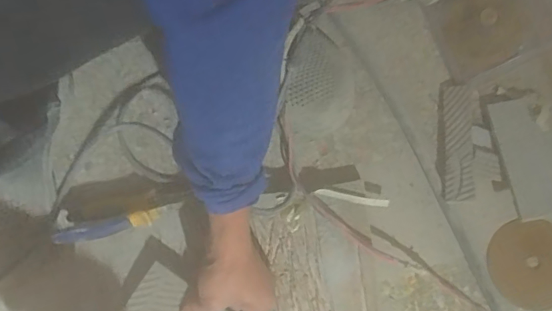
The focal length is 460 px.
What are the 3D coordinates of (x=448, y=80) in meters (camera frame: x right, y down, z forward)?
(0.220, -0.096, 0.558)

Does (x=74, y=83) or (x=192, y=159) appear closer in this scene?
(x=192, y=159)

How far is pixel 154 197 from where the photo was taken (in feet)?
1.846

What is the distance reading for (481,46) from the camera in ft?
1.766

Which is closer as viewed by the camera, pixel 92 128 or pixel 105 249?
pixel 105 249

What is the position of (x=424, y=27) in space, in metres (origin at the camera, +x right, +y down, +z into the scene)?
(0.196, -0.169, 0.579)

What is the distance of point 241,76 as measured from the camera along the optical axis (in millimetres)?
355

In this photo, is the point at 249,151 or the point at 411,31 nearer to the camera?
the point at 249,151

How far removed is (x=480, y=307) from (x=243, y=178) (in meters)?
0.314

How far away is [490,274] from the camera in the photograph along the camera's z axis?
19.78 inches

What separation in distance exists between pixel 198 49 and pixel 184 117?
62mm

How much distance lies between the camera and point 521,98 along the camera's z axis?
53.2 centimetres

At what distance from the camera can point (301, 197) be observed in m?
0.532

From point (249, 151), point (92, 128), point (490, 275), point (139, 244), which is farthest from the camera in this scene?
point (92, 128)

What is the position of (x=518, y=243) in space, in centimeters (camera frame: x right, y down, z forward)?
(28.4, 10.4, 50.3)

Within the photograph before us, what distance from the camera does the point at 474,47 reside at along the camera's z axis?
21.43 inches

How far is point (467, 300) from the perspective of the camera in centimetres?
50.1

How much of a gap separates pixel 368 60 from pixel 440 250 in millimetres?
255

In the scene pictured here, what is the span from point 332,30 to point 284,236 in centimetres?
27.4

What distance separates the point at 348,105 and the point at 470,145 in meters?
0.155

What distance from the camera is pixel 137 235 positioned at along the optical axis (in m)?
0.555

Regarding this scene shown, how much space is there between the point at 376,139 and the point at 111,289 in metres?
0.346

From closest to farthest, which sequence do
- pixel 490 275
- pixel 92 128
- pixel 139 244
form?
pixel 490 275, pixel 139 244, pixel 92 128
